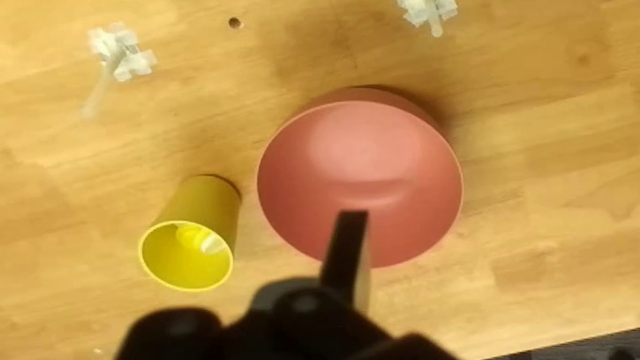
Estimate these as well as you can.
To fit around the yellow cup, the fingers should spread 0.077 meters.
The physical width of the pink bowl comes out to 0.164 meters.
